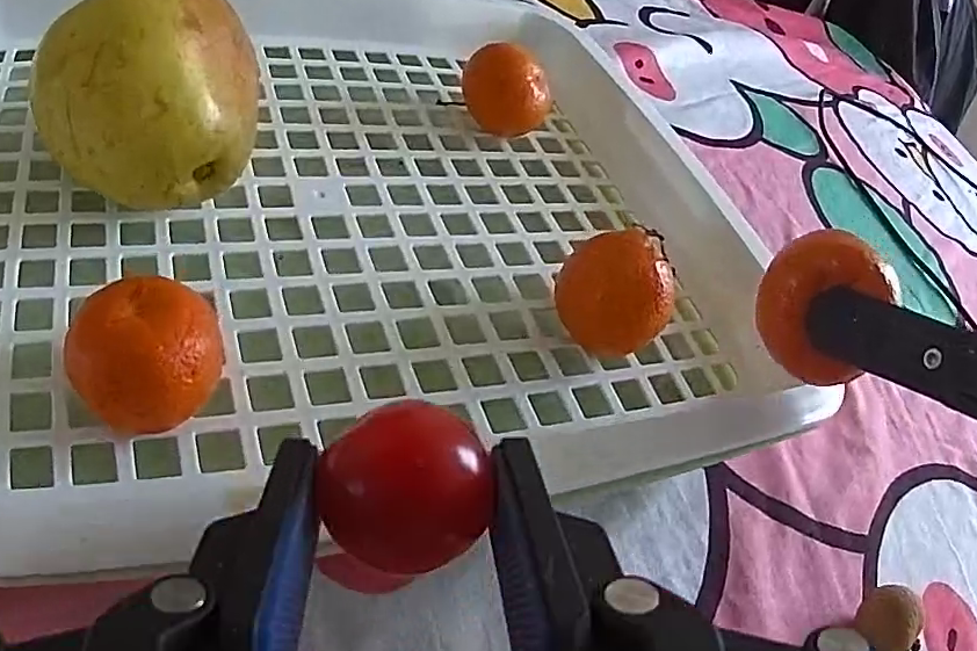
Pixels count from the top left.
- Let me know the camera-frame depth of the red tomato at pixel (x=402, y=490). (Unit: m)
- 0.105 meters or so.
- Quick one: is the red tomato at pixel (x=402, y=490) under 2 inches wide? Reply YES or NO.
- YES.
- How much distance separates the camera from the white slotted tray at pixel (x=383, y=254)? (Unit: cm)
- 22.9 centimeters, roughly.
